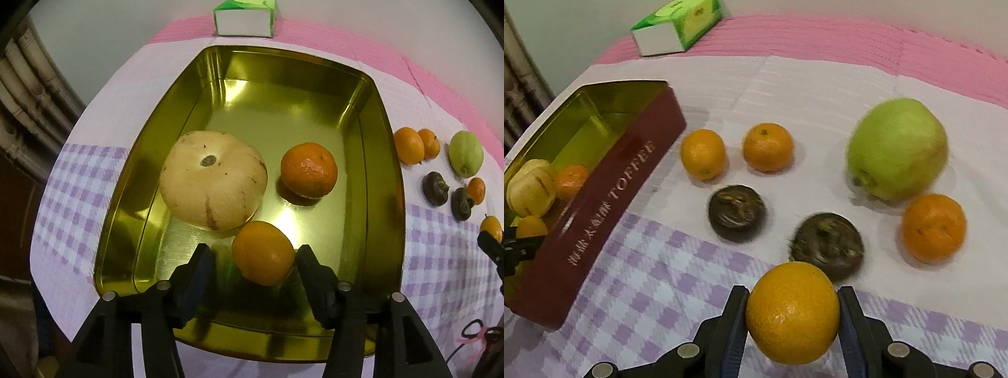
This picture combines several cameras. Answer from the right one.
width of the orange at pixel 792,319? 3.5 cm
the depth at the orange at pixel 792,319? Its depth is about 9.5 cm.
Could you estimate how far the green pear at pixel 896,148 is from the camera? Estimated at 15.6 cm.
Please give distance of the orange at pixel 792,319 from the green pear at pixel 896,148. The distance is about 11.3 cm.
